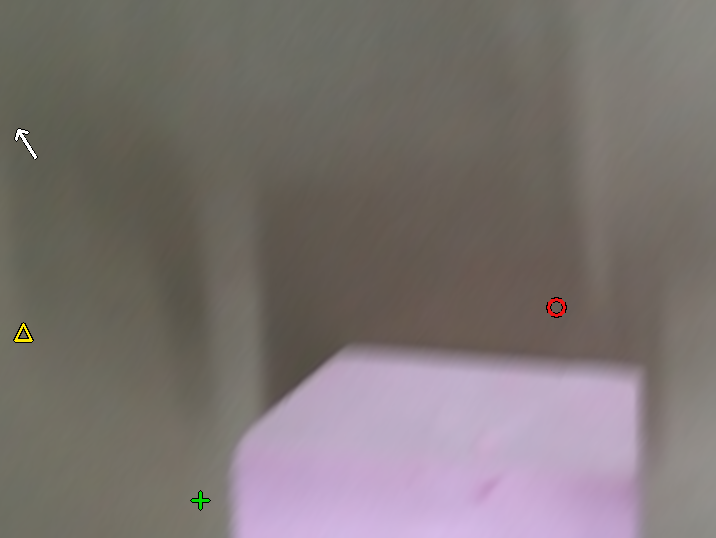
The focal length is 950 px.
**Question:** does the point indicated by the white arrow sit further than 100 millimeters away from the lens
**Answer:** Yep.

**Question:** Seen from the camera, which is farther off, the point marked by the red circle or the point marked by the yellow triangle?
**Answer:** point marked by the yellow triangle

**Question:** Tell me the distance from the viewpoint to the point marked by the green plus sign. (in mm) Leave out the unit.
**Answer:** 223

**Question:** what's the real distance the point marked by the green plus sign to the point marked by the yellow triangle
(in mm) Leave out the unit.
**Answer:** 57

